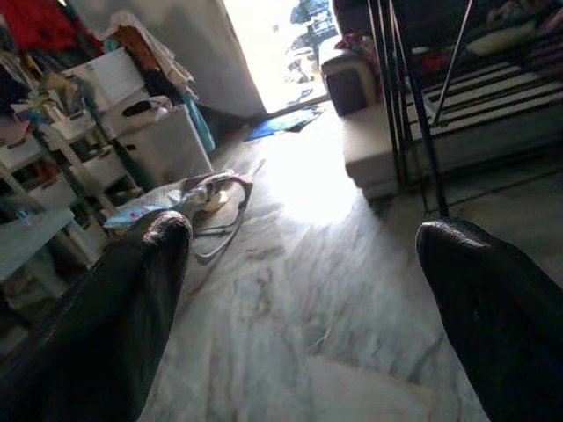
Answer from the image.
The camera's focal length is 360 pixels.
From the viewpoint of this photo, the surface at x=313, y=233 is 55.3 in away.
Looking through the camera, the surface at x=506, y=404 is about 2.6 in away.
By my estimate, the surface at x=303, y=327 is 41.0 in from the camera.
Of the surface at x=398, y=35 and the surface at x=129, y=303, the camera is farther from the surface at x=398, y=35.
Of the surface at x=193, y=360 and the surface at x=402, y=378, the more remote from the camera is the surface at x=193, y=360.
From the surface at x=402, y=378 to the surface at x=193, y=360 it is 24.3 in.
Between the surface at x=506, y=404 and the surface at x=313, y=233, the distance is 52.8 in.
